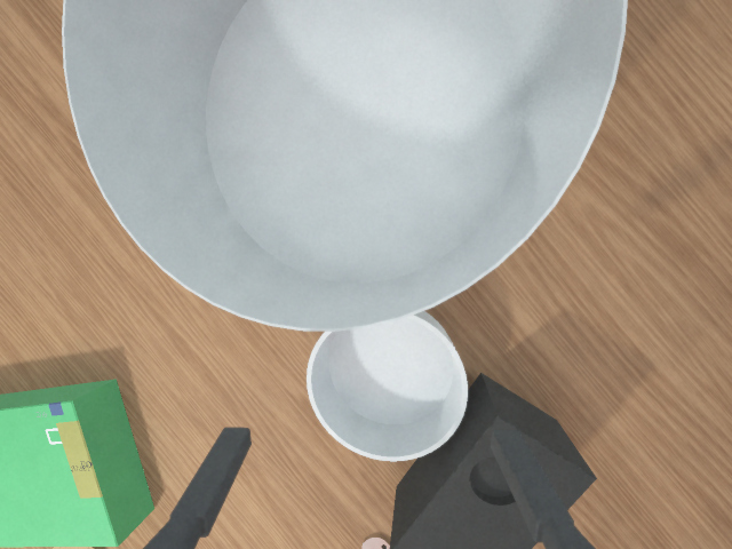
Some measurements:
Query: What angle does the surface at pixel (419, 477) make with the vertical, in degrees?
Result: 0 degrees.
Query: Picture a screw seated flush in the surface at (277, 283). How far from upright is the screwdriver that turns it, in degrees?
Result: 86 degrees.
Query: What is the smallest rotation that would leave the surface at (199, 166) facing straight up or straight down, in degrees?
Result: 83 degrees.
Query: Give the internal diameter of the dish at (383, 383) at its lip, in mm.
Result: 85 mm.
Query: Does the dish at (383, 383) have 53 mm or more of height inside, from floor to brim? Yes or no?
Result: No.
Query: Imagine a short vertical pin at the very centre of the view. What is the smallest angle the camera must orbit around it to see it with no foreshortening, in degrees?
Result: 77 degrees.
